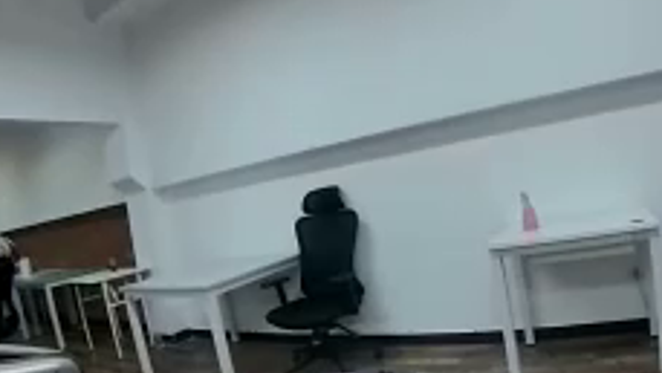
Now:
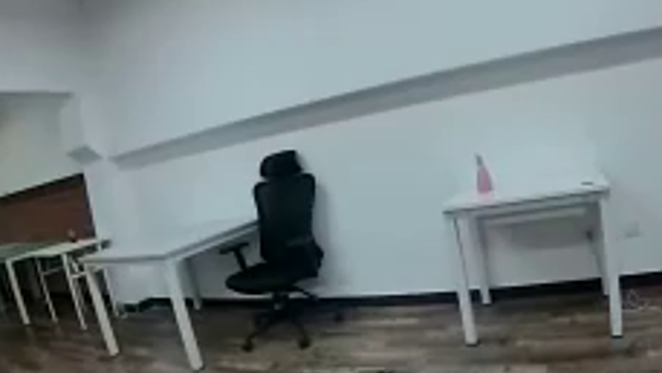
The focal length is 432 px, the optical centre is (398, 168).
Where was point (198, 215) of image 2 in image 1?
[239, 249]
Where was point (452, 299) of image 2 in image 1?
[496, 339]
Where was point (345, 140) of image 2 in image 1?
[388, 177]
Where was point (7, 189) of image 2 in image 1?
[49, 215]
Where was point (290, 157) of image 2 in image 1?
[333, 193]
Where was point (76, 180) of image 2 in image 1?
[119, 210]
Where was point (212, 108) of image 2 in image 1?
[256, 143]
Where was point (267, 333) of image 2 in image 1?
[306, 369]
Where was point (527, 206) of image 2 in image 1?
[574, 245]
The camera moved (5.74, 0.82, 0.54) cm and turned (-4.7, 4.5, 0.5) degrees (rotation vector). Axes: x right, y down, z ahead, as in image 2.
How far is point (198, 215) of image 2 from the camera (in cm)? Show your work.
Match in image 1: (239, 249)
Lens distortion: too large to triangulate
Estimated depth: about 308.3 cm
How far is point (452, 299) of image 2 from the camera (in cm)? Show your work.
Match in image 1: (496, 339)
Lens distortion: too large to triangulate
Estimated depth: about 251.0 cm
